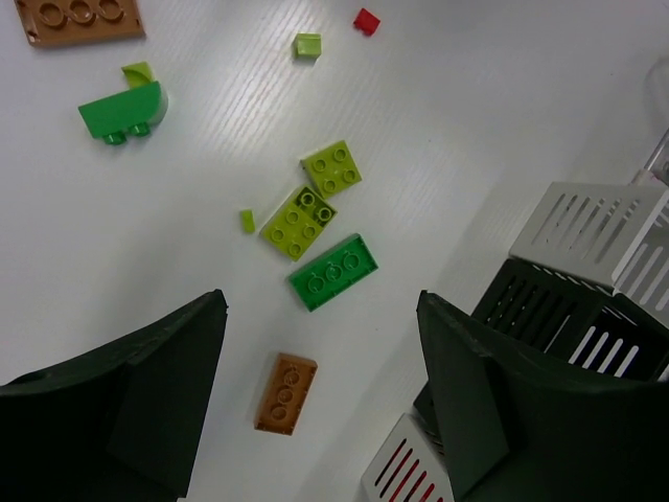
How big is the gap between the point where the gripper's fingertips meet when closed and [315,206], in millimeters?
158

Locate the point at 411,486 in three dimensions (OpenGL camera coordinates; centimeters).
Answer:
(5.7, -18.3, -31.6)

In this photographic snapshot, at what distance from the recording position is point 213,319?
13.8cm

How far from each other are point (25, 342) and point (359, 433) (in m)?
0.266

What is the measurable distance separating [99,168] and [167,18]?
10.7 cm

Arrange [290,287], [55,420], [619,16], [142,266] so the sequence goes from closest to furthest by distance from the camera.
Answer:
[55,420] → [142,266] → [290,287] → [619,16]

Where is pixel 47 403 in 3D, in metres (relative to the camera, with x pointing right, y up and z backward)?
(-0.043, -0.022, -0.060)

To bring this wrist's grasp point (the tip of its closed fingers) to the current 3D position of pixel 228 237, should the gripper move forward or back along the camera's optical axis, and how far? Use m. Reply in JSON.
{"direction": "forward", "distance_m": 0.148}

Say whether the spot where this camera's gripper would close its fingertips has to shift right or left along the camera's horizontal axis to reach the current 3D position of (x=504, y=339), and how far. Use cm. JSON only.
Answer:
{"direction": "right", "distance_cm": 4.6}

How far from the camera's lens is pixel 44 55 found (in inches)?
9.77

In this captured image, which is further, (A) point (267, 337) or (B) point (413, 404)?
(B) point (413, 404)

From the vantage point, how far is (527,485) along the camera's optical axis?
7.1 centimetres

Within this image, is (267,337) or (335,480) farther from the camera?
(335,480)

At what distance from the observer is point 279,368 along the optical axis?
0.322 m

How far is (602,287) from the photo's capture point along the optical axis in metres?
0.275

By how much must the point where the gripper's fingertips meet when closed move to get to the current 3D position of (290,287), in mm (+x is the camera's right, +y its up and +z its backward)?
(-31, -9, -168)

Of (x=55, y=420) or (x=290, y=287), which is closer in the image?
(x=55, y=420)

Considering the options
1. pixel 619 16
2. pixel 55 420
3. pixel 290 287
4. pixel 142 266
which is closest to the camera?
pixel 55 420

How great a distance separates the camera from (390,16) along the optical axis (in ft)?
0.964

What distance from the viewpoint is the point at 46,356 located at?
28.3cm

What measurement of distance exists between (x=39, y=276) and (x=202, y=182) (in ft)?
0.409

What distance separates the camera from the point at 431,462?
0.312m

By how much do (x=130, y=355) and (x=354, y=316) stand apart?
256 millimetres

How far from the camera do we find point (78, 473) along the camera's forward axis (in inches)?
2.71

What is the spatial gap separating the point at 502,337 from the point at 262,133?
0.235 metres

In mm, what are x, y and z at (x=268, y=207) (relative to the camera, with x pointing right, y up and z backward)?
(-51, 32, -300)

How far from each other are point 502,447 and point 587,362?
1.027ft
